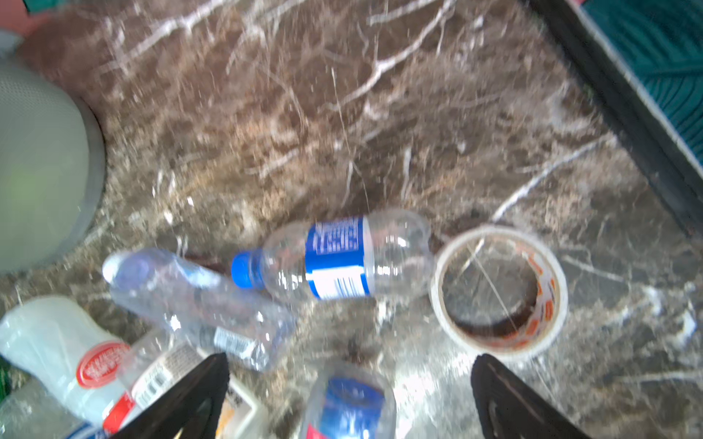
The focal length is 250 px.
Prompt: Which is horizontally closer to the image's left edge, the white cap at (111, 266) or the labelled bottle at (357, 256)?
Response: The white cap

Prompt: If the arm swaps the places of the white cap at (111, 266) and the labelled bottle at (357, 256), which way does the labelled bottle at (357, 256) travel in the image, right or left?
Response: Left

